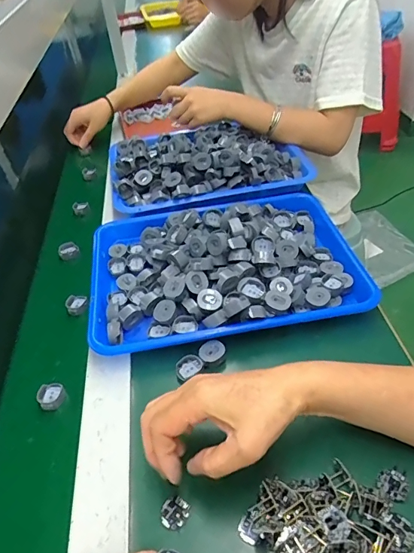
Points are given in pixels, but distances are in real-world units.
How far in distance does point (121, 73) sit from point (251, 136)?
0.611m

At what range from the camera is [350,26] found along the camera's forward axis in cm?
68.8

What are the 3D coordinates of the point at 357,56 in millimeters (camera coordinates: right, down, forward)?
(246, -359, 689)

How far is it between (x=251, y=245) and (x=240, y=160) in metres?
0.197

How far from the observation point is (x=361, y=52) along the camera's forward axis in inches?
27.10

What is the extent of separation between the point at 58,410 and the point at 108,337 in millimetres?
91

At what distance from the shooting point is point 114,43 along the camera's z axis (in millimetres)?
1140

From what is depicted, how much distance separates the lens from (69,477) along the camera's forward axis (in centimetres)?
39.0

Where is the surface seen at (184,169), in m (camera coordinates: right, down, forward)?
(-0.036, -0.173, 0.685)

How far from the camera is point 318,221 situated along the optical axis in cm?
60.7

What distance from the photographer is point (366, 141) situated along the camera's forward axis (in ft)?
7.088

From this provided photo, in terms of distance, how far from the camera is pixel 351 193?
94.3 cm

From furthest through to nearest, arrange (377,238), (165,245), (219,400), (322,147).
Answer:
(377,238) → (322,147) → (165,245) → (219,400)

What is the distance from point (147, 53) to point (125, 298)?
157.5cm

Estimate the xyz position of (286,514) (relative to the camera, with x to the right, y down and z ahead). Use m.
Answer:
(0.062, 0.184, 0.327)

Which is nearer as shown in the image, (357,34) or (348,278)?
(348,278)

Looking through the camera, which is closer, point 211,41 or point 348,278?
point 348,278

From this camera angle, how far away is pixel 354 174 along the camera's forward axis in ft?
3.039

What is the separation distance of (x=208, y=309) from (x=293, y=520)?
0.738ft

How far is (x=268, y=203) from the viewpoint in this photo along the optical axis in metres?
0.630

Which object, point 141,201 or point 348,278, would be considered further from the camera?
point 141,201

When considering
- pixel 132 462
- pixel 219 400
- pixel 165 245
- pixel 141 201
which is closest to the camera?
pixel 219 400

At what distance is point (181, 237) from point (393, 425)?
328mm
